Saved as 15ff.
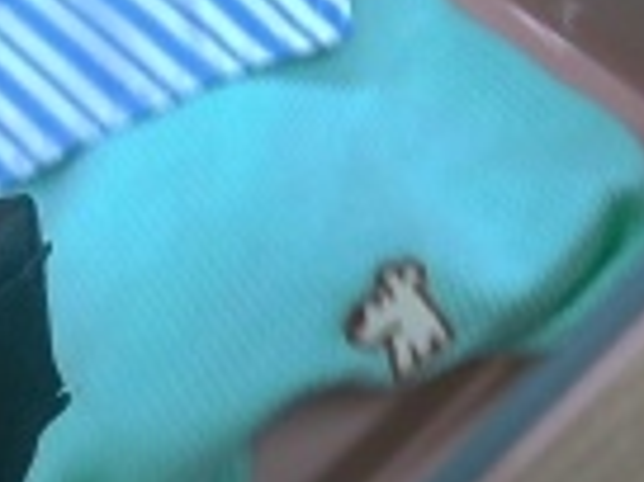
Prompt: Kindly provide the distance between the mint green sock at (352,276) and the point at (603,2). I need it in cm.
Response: 10 cm

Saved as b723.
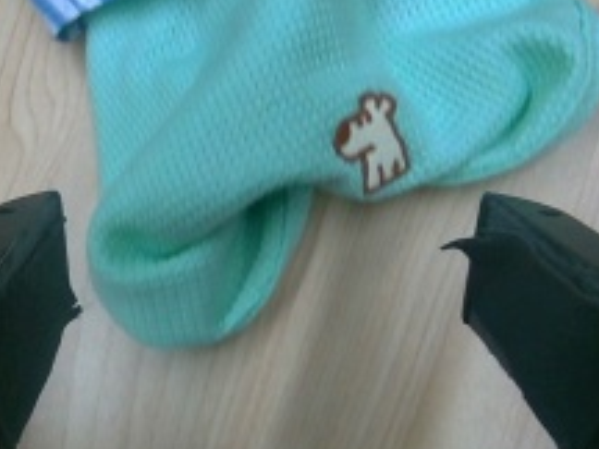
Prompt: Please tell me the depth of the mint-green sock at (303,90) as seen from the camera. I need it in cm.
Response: 15 cm

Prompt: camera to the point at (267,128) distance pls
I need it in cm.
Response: 14 cm

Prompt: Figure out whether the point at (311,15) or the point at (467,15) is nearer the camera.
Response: the point at (311,15)

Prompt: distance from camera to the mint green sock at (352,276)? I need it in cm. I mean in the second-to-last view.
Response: 21 cm

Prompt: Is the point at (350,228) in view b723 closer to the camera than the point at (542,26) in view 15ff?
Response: yes

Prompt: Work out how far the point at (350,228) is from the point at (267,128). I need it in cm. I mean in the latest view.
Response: 4 cm

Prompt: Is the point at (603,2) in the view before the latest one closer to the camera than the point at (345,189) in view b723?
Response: no

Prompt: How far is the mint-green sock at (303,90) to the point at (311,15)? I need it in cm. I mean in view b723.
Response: 2 cm

